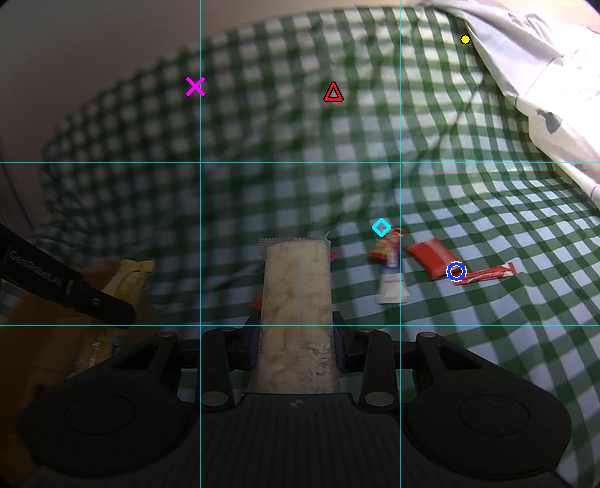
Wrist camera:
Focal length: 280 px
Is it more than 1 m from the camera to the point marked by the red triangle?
No
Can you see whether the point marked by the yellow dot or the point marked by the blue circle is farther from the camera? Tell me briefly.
The farther one is the point marked by the yellow dot.
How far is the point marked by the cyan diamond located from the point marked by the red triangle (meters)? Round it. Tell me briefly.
approx 0.27 m
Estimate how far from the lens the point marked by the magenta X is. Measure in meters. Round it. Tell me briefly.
Close to 0.48 m.
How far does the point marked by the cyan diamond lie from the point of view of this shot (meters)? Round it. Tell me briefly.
Around 0.46 m.
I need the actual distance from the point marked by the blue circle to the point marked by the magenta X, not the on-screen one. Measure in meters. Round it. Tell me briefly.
Looks like 0.59 m.
